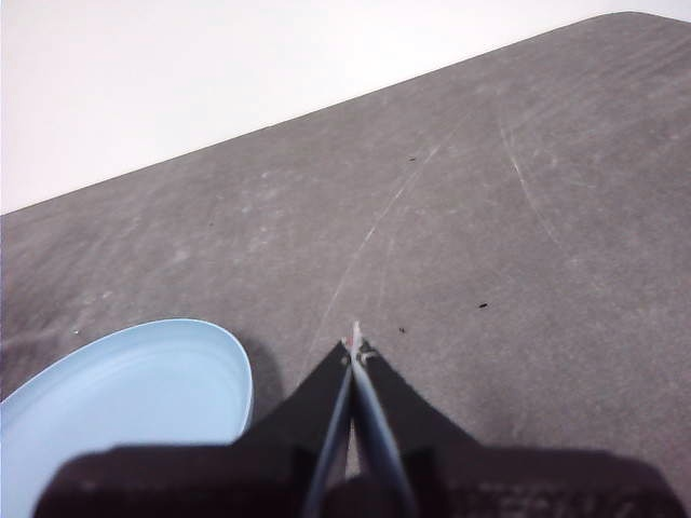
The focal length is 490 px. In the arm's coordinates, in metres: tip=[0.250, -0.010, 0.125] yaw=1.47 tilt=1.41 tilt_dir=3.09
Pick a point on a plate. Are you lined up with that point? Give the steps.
Plate: pixel (120, 400)
Going straight down, the gripper lands: below the image
Offset right in the image ≈ -0.188 m
Offset up in the image ≈ 0.126 m
Image right, in the arm's axes = (cos(yaw), sin(yaw)) = (cos(1.47), sin(1.47)) = (0.101, 0.995)
Image up, in the arm's axes = (-sin(yaw), cos(yaw)) = (-0.995, 0.101)
Move = offset right × image right + offset up × image up = -0.188 × (0.101, 0.995) + 0.126 × (-0.995, 0.101) = (-0.144, -0.174) m
Target = tip + move = (0.250, -0.010) + (-0.144, -0.174) = (0.106, -0.184) m
Distance to move = √((-0.144)² + (-0.174)²) = 0.226 m
Lined up (within 0.02 m)? 0.226 ≥ 0.02, so no
